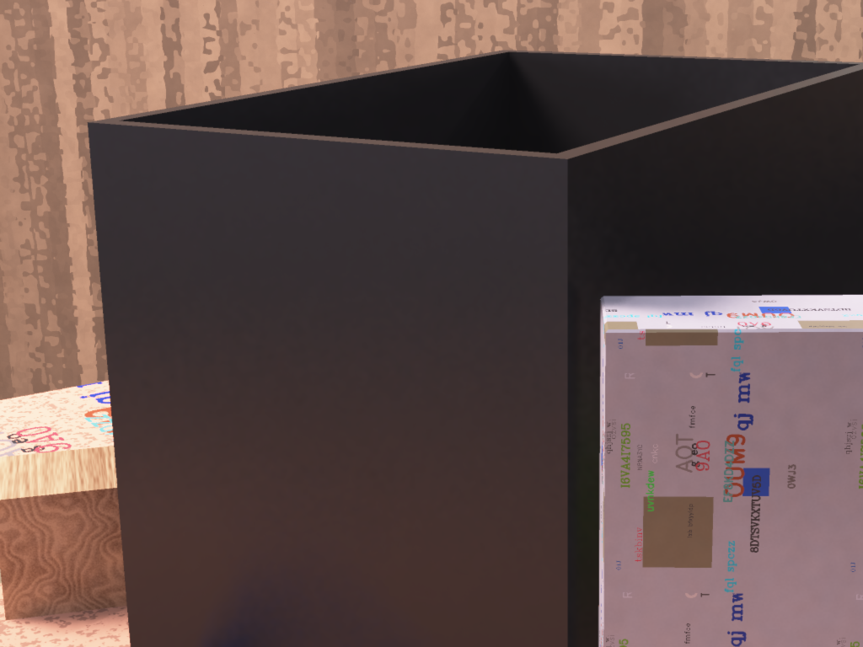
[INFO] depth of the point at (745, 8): 294 cm
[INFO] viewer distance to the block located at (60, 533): 66 cm
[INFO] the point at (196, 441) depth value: 58 cm
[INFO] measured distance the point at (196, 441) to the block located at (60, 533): 12 cm
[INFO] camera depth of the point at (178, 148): 55 cm
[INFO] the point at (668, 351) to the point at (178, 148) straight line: 20 cm
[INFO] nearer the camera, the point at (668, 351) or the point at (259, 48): The point at (668, 351)
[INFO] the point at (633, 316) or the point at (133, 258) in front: The point at (633, 316)
